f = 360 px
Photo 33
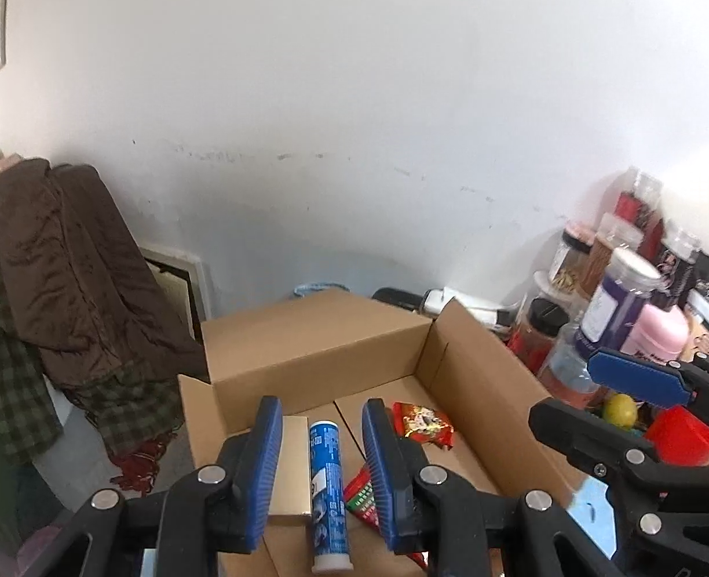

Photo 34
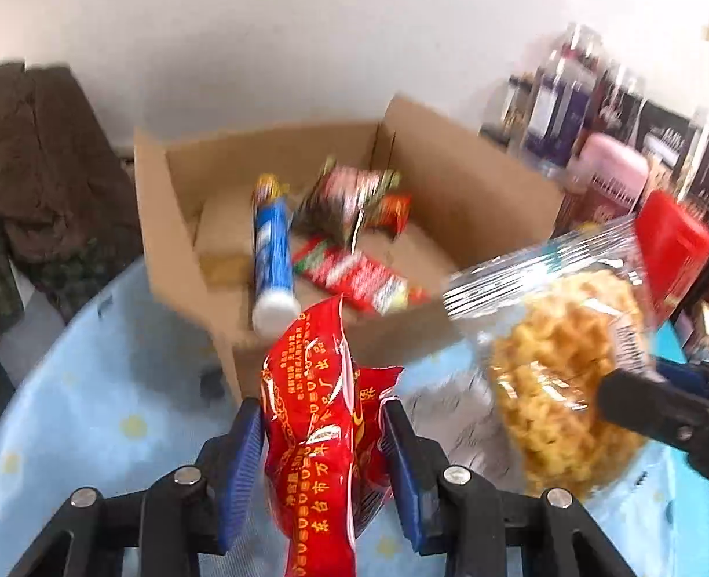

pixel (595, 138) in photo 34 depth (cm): 37
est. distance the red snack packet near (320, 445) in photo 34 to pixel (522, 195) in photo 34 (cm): 24
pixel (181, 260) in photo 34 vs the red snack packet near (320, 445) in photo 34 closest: red snack packet near (320, 445) in photo 34
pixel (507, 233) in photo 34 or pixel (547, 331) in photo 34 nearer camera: pixel (547, 331) in photo 34
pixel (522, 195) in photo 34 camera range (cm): 25
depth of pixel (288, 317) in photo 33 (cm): 45
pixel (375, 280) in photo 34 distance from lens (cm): 29
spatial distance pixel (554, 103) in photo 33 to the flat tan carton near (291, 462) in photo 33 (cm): 52
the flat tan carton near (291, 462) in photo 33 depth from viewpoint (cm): 27
